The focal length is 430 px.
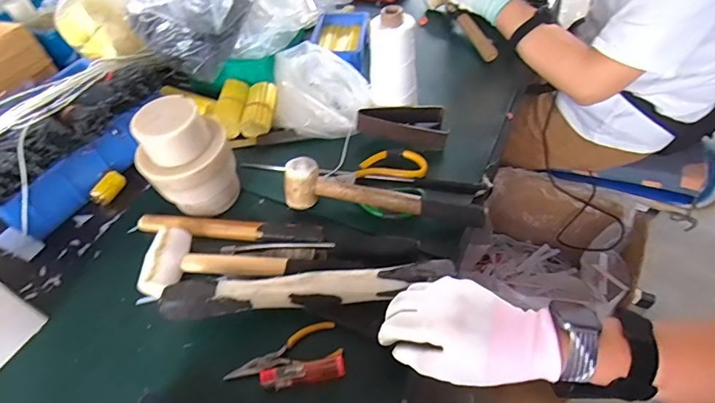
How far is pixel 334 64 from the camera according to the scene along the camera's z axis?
0.718 metres

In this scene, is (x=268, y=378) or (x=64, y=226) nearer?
(x=268, y=378)

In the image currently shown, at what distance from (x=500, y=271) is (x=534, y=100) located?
0.425m

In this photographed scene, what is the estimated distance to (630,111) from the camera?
35.51 inches

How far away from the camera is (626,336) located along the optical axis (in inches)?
14.10

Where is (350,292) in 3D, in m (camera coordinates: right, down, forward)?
(-0.008, 0.100, 0.472)

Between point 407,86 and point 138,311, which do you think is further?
point 407,86

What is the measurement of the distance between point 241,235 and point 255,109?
0.227 meters

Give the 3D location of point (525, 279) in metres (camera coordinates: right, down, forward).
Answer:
(0.412, 0.193, 1.063)

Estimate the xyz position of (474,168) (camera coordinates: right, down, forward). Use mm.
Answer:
(168, -47, 627)

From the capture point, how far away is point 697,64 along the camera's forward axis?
0.795 m

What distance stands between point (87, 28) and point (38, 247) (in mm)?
402

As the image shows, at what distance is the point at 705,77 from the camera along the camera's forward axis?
2.660ft

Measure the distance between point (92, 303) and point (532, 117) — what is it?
946mm

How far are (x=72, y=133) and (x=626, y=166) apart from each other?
42.11 inches

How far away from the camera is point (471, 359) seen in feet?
1.217

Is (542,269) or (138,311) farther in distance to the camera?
(542,269)

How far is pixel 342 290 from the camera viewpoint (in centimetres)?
47.1

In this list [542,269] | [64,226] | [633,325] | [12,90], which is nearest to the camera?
[633,325]

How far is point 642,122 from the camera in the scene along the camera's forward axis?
911 millimetres

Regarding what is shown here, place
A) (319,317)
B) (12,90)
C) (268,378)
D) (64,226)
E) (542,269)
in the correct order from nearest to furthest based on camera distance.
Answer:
(268,378) < (319,317) < (64,226) < (12,90) < (542,269)

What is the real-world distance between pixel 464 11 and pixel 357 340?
69.5 centimetres

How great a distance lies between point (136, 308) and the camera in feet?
1.715
